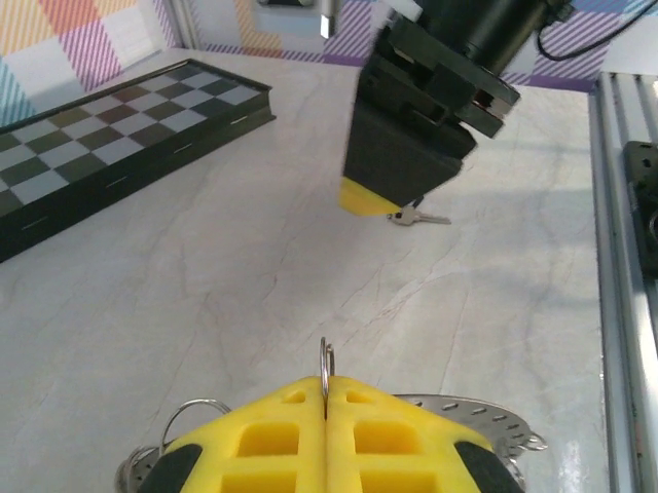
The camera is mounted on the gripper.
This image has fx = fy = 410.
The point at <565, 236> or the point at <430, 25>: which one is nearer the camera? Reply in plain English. The point at <430, 25> is nearer.
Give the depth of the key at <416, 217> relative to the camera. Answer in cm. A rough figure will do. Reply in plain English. 37 cm, roughly.
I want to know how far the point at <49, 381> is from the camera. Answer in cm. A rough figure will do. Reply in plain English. Depth: 27 cm.
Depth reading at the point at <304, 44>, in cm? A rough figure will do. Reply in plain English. Maybe 74 cm.
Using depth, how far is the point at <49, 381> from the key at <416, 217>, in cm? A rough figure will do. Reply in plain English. That's roughly 31 cm.
